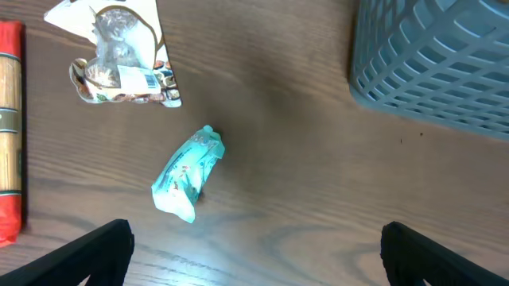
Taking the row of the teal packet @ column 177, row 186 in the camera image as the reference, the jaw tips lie below it.
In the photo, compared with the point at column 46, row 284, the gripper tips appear higher.
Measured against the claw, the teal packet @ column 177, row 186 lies left.
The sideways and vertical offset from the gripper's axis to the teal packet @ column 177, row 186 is 9 cm to the left and 10 cm down.
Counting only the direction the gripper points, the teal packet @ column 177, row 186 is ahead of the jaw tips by 17 cm.
